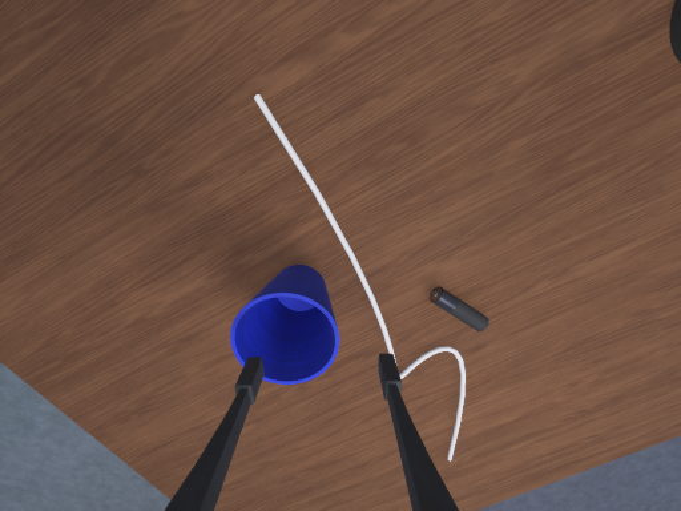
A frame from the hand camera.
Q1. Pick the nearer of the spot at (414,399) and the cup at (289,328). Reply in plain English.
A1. Closer: the cup at (289,328)

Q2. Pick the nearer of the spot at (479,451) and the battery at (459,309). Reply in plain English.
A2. Closer: the battery at (459,309)

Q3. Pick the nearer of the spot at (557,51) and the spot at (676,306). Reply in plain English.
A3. Closer: the spot at (557,51)

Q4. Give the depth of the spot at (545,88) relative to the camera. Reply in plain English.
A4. Approximately 205 mm.

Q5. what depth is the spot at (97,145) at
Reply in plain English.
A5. Estimated at 206 mm.

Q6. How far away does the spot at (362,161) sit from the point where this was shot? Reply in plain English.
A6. Its depth is about 217 mm.

